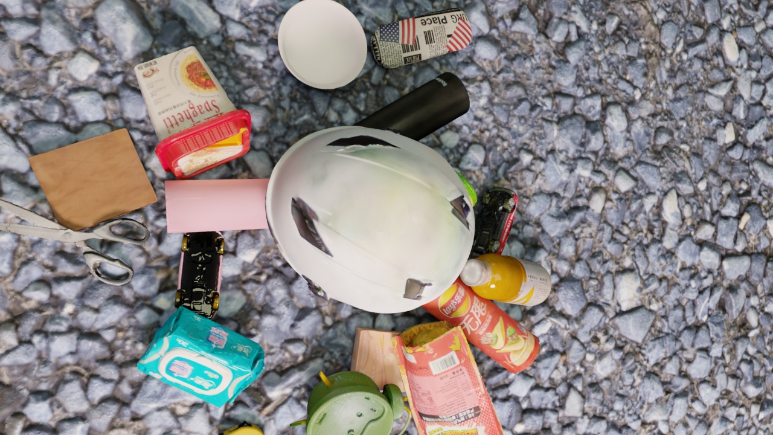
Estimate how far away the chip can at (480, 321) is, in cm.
81.4
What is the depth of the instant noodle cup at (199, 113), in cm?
67.5
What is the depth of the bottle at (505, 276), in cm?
80.0
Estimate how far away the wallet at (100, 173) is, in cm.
67.6
